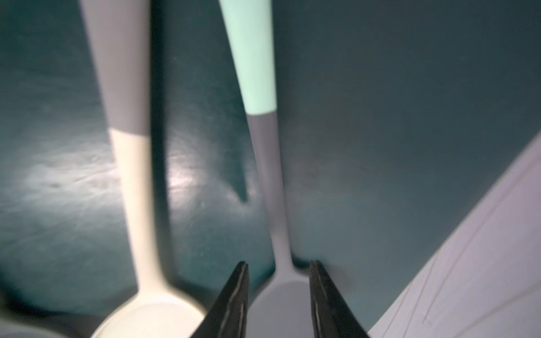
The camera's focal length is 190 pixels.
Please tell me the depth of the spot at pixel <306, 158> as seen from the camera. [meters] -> Its depth is about 0.112 meters.
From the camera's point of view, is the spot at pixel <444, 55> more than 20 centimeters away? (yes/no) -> no
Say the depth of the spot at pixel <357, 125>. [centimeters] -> Close to 10.6 centimeters.
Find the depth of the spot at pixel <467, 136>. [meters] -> It's roughly 0.124 meters from the lens.
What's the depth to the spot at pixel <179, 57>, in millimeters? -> The depth is 77 millimeters.
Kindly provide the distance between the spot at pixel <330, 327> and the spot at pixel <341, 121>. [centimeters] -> Approximately 8.5 centimeters.
